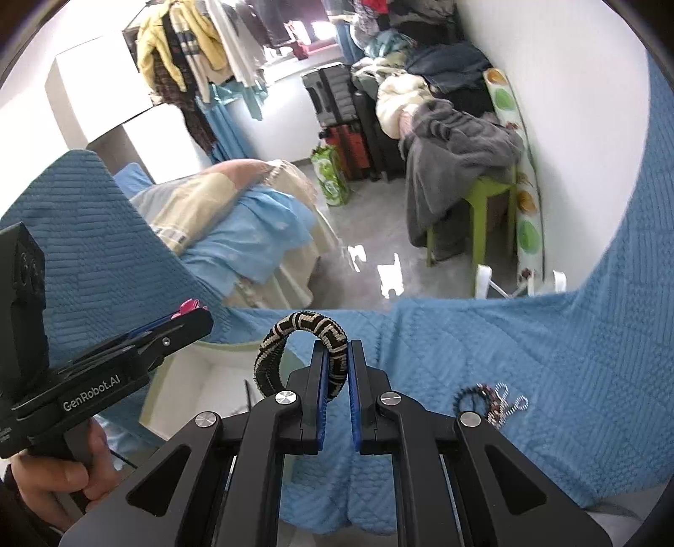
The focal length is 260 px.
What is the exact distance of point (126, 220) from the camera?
1.136ft

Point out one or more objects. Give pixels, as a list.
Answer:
- black-and-cream woven bangle (295, 333)

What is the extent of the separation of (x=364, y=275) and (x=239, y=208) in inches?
24.53

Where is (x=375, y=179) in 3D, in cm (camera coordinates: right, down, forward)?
(27.7, -68.9, 166.0)

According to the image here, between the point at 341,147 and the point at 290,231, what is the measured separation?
1.080 meters

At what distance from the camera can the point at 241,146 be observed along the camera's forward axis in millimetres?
2192

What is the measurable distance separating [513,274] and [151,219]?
3.906 ft

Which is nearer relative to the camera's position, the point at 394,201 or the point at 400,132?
the point at 400,132

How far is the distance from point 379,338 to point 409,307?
0.075 m

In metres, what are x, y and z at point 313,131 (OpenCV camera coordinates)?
(-0.192, -1.337, 2.053)

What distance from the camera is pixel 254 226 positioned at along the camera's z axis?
0.673 meters

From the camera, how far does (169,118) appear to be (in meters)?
1.718

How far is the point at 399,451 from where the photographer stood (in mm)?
63

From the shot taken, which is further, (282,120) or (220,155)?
(220,155)

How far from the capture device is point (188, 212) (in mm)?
519

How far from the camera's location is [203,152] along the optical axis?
2.200 m

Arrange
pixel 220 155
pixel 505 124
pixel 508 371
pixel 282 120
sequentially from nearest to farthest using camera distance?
pixel 508 371 → pixel 505 124 → pixel 282 120 → pixel 220 155

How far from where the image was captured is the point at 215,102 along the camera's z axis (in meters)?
1.433
